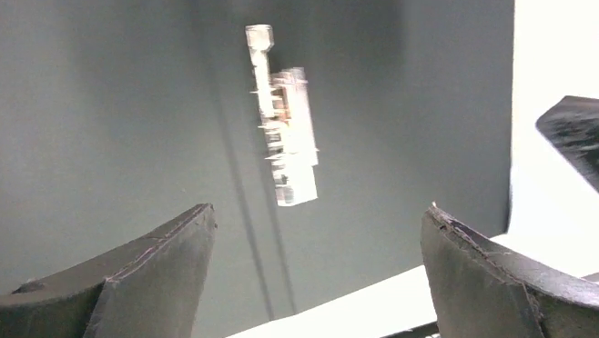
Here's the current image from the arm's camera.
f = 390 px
- When you look at this photo, can you tell me which of the two, the clip located at <286, 130> or the surface at <86, 94>, is positioned farther away from the camera that took it?
- the clip located at <286, 130>
- Say the depth of the surface at <294, 228>. Report lengths in inches.
- 12.6 inches
- What's the camera depth reading for the surface at <177, 138> (inches)?
- 10.6 inches
- Range to the folder located at <59, 130> (inches)?
- 9.7 inches
- Please identify which of the surface at <454, 266> and the surface at <271, 174> is nearest the camera.
- the surface at <454, 266>
- Which one is deeper in the image, the surface at <446, 76> or the surface at <42, 53>?
- the surface at <446, 76>
